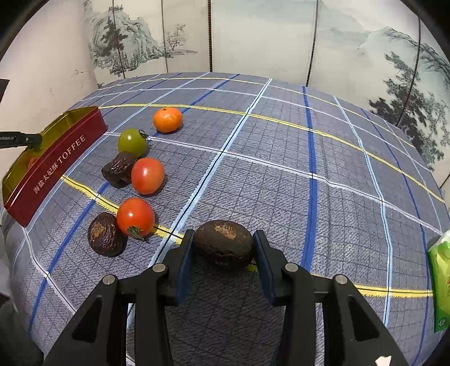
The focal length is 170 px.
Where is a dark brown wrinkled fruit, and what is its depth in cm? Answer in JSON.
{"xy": [224, 244], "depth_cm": 9.6}
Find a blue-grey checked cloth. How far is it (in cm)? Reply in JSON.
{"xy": [281, 169], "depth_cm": 17.5}
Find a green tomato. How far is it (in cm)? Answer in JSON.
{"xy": [132, 143], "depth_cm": 16.7}
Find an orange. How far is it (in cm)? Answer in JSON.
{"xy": [167, 120], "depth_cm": 20.4}
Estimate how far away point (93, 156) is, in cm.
19.8
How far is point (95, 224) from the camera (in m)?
0.108
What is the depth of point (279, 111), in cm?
27.2
